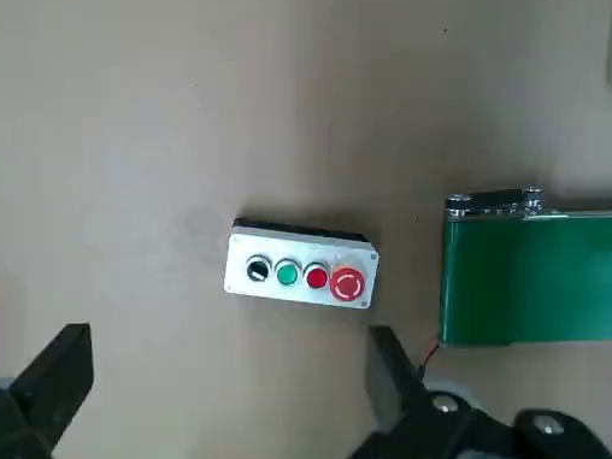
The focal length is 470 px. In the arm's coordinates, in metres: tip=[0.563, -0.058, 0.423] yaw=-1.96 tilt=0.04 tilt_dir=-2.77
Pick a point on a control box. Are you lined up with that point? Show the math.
Control box: at (301, 264)
Spot straight below the gripper: (246, 168)
Offset right in the picture ≈ 0.062 m
Offset up in the picture ≈ -0.100 m
Picture right, in the arm's axes = (cos(yaw), sin(yaw)) = (cos(-1.96), sin(-1.96)) = (-0.379, -0.925)
Picture up, in the arm's axes = (-sin(yaw), cos(yaw)) = (0.925, -0.379)
Move = offset right × picture right + offset up × picture up = 0.062 × (-0.379, -0.925) + (-0.100) × (0.925, -0.379) = (-0.116, -0.019) m
Target = tip + move = (0.563, -0.058) + (-0.116, -0.019) = (0.447, -0.077) m
Length of the move = √((-0.116)² + (-0.019)²) = 0.118 m
Lined up (within 0.02 m)? 0.118 ≥ 0.02, so no
